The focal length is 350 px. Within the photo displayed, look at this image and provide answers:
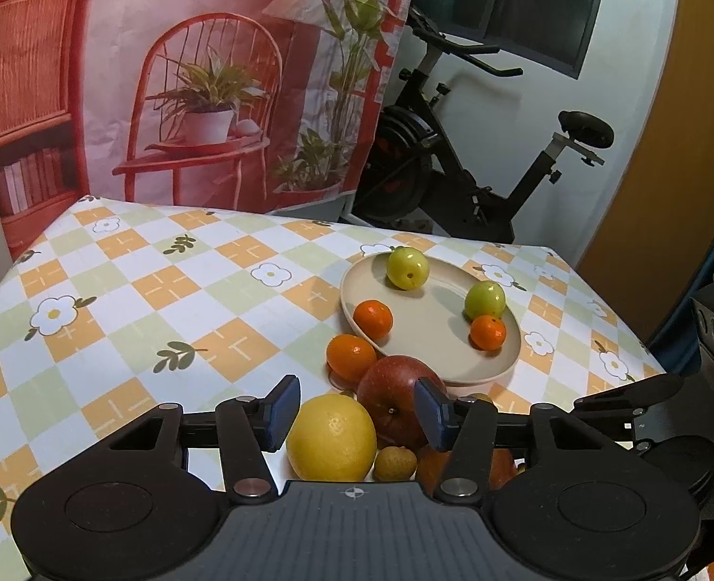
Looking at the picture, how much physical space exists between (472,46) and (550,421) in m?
1.140

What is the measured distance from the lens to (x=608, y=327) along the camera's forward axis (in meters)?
0.460

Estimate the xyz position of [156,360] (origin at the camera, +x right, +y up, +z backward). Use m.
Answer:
(-0.162, -0.056, -0.248)

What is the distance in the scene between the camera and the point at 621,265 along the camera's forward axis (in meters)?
0.749

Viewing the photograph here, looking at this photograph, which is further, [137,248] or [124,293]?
[137,248]

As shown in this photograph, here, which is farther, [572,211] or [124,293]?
[572,211]

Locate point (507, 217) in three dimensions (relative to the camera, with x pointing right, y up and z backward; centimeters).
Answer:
(55.2, 27.2, -119.3)

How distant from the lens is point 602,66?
3.058 ft

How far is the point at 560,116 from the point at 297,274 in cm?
110.2

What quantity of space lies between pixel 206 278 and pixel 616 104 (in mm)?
1530

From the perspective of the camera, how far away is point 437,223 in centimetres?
143.6

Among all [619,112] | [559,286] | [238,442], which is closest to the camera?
[238,442]

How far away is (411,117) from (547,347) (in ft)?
3.730

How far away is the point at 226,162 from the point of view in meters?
0.844

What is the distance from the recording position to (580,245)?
4.254ft

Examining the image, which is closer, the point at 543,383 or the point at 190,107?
the point at 543,383

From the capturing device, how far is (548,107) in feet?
3.764

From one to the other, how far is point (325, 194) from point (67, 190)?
903 mm

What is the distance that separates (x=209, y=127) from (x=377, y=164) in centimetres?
80.8

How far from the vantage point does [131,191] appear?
0.665m

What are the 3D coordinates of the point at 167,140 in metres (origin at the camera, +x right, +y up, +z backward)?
(-0.432, 0.346, -0.668)

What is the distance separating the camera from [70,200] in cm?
52.7

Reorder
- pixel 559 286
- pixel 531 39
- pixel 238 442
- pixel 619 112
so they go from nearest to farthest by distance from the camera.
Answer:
pixel 238 442 → pixel 559 286 → pixel 619 112 → pixel 531 39
